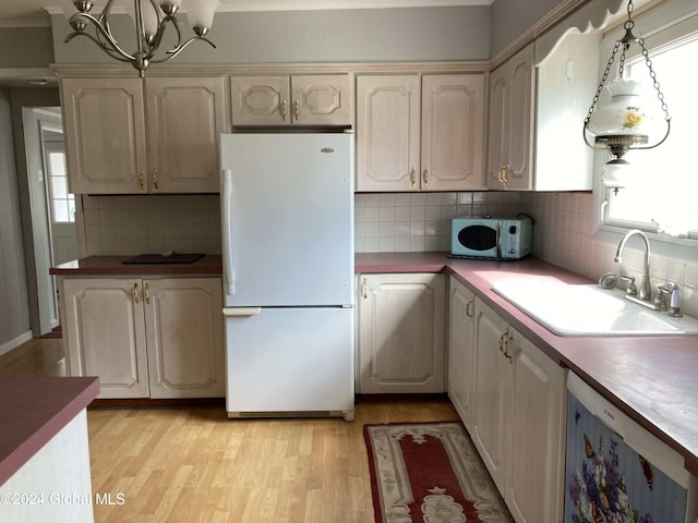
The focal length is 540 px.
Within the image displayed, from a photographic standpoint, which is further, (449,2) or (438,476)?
(449,2)

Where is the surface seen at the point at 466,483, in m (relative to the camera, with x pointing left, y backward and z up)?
(-0.52, -2.39, -0.99)

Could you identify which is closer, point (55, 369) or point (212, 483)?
point (212, 483)

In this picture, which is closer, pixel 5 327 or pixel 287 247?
pixel 287 247

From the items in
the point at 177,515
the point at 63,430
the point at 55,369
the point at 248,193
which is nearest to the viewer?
the point at 63,430

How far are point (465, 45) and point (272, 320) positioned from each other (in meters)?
1.93

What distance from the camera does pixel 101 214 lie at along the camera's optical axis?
11.7 ft

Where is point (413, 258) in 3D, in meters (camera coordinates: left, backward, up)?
(-0.40, -3.30, 0.02)

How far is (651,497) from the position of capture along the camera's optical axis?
1086 millimetres

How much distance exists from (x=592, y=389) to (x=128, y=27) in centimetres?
311

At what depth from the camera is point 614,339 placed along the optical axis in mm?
1621

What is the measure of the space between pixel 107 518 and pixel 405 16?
2936mm

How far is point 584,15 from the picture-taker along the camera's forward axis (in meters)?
1.95

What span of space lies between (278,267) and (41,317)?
3.04m

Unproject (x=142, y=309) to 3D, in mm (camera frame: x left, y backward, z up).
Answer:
(1195, -3113, -281)

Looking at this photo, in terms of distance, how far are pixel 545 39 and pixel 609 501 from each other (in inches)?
72.6

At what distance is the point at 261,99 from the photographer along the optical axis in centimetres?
314

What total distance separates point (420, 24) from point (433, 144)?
689 millimetres

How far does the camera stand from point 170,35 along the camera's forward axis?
3.12 meters

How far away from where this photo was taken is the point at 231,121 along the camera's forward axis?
3.17m

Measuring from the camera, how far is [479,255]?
3.23 meters

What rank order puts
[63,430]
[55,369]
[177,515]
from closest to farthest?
[63,430], [177,515], [55,369]

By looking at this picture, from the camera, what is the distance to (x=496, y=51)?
2.99 metres
